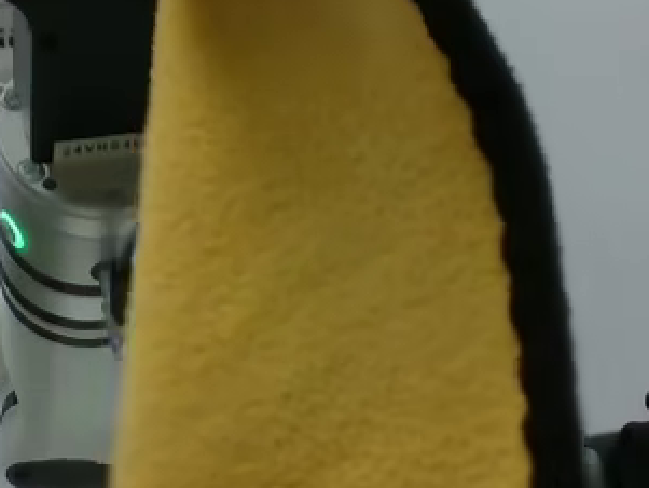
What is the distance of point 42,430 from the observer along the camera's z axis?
0.458m

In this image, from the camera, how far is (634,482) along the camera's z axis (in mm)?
450

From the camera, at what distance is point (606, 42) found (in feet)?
2.827

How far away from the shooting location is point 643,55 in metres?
0.866

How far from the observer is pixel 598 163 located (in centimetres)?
85.3

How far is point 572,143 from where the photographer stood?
2.792 feet

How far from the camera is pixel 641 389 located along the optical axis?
0.846 metres
